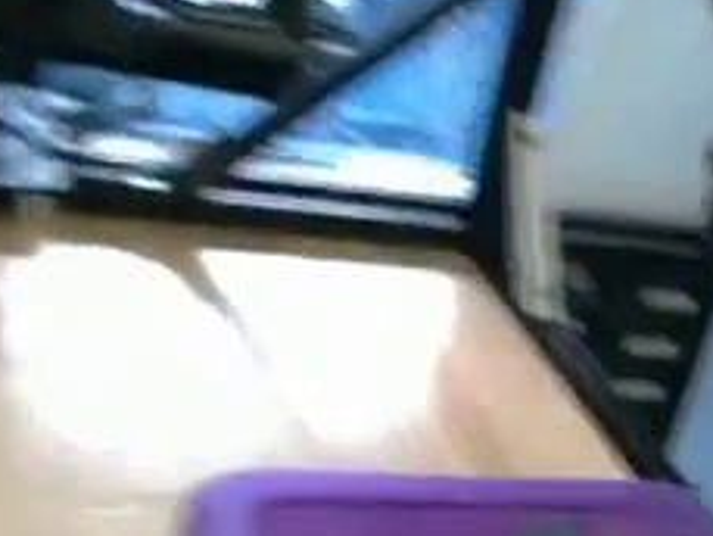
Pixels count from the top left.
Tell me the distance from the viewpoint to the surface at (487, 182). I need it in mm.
Around 761 mm.
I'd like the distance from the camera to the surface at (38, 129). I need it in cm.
75.3 cm, roughly.
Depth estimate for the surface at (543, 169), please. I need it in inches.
I'd estimate 29.1 in.
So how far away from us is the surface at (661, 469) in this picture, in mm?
Approximately 532 mm.
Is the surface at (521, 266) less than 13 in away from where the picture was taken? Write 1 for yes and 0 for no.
0
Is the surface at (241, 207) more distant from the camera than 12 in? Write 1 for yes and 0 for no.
1
